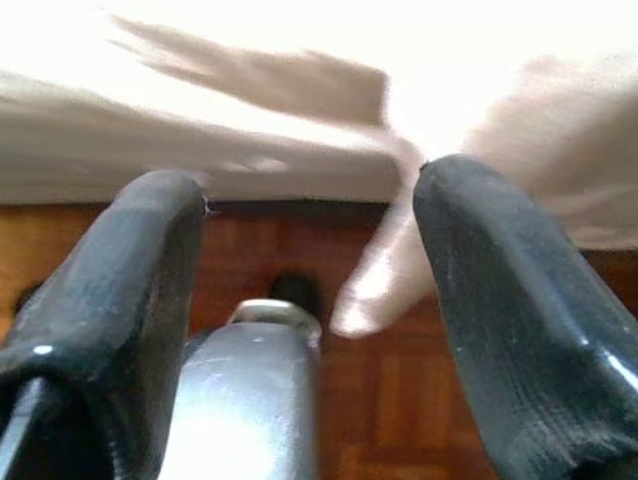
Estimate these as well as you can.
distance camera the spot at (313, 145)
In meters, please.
0.285 m
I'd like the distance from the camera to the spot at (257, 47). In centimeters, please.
25.3 cm
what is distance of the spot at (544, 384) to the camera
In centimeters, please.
6.1 cm
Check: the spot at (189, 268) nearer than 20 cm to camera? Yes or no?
yes
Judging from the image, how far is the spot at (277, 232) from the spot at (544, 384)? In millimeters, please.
613 mm
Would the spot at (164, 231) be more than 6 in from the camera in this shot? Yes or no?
no
